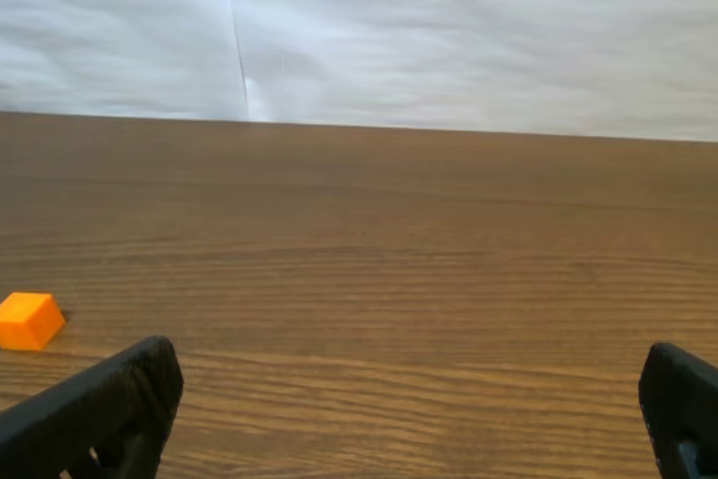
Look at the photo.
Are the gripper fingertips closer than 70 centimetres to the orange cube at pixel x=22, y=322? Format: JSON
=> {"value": true}
